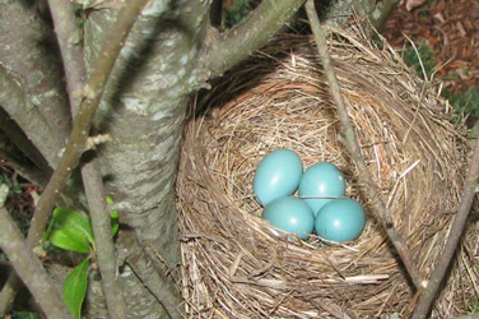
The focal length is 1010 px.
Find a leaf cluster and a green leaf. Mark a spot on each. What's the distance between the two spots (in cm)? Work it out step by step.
Leaf cluster: pixel (77, 241), depth ≈ 50.9 cm
Green leaf: pixel (77, 287), depth ≈ 49.6 cm
Offset across the image ≈ 2.2 cm
Depth offset = 50.9 - 49.6 = 1.3 cm
Distance = sqrt(offset across the image^2 + depth offset^2) = sqrt(2.2^2 + 1.3^2) = 2.6 cm
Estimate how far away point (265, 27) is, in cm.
50.2
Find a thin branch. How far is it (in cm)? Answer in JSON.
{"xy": [152, 277], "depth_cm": 57.2}
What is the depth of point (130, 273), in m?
0.568
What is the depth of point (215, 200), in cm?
67.4
